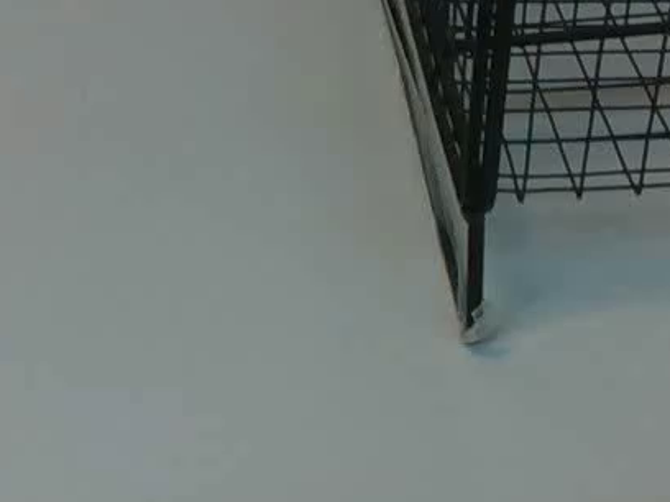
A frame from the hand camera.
<question>How much distance separates the camera from the point at (378, 299) (m)?</question>
<answer>0.375</answer>
<question>Checking: how far is the point at (613, 158) from the point at (585, 212) (m)?</question>
<answer>0.022</answer>
<question>Depth reading at the point at (230, 145) (m)?</question>
<answer>0.428</answer>
<question>What's the range from the camera to the point at (613, 158) (m)?</question>
<answer>0.418</answer>
<question>Give the depth of the point at (585, 212) relative to the camera. (in m)</question>
<answer>0.405</answer>
<question>How far does the point at (391, 169) lie from the point of view of this shot (m)?</question>
<answer>0.420</answer>
<question>is the point at (201, 417) closer than 0.1 meters to the camera
(yes/no)</question>
<answer>No</answer>
<question>If I'm looking through this camera, how far away is the point at (22, 386) (m)?</question>
<answer>0.348</answer>
